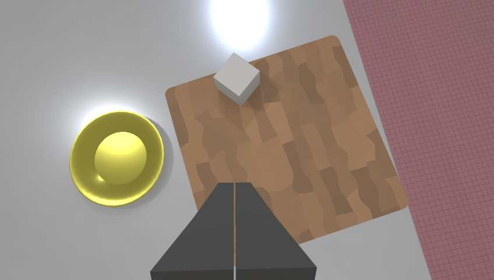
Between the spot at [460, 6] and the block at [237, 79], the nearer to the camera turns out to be the block at [237, 79].
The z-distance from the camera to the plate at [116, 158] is 428 millimetres.
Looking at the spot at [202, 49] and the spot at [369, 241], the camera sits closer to the spot at [369, 241].
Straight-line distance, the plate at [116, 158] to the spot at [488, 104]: 1515 millimetres.
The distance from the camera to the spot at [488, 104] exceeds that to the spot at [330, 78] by 733 millimetres.
